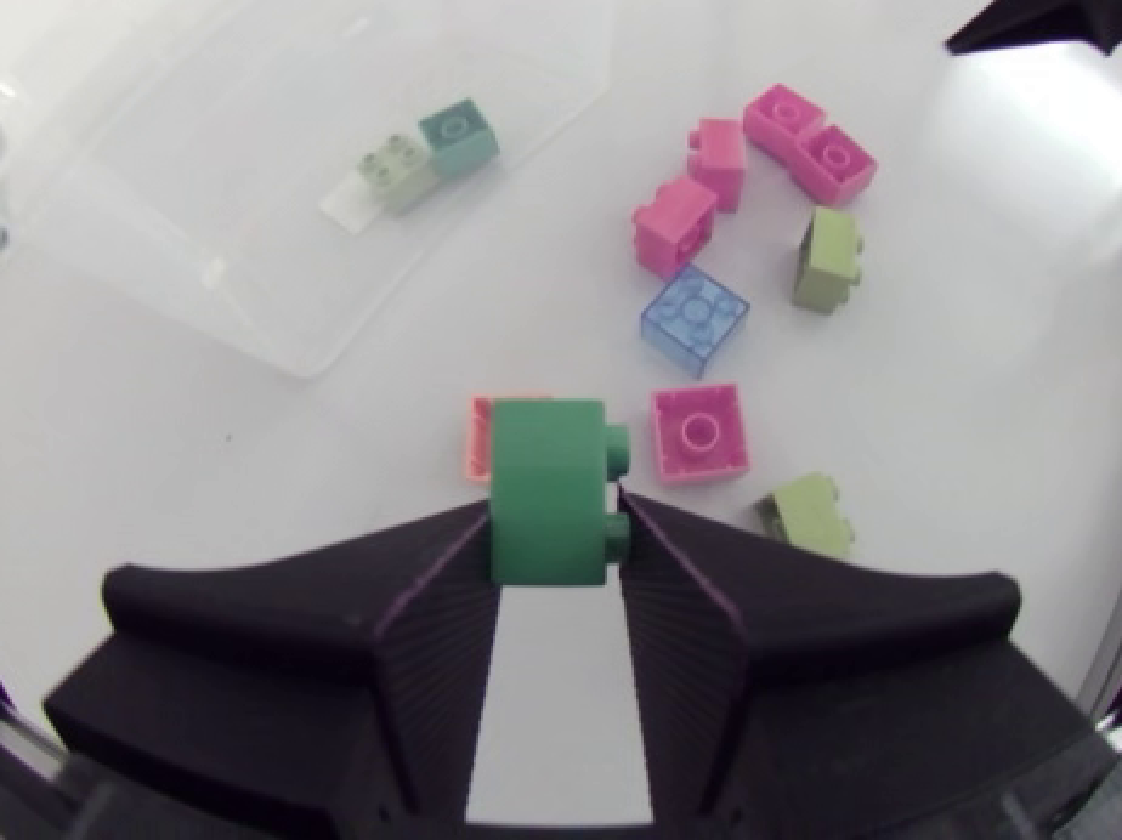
width of the studded green brick in scene ... 2.1 cm
the studded green brick len ... 3.4 cm
